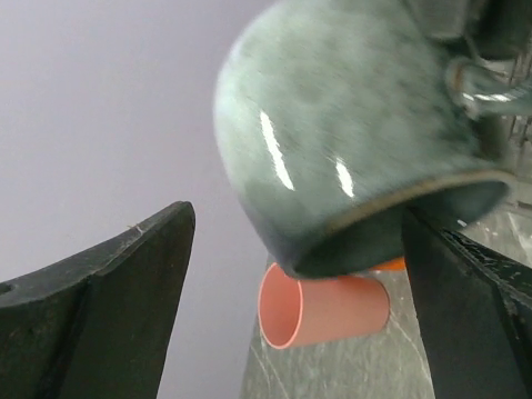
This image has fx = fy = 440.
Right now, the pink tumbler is 30.6 centimetres from the gripper tips.
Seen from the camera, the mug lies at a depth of 12.1 centimetres.
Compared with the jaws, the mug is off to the right.
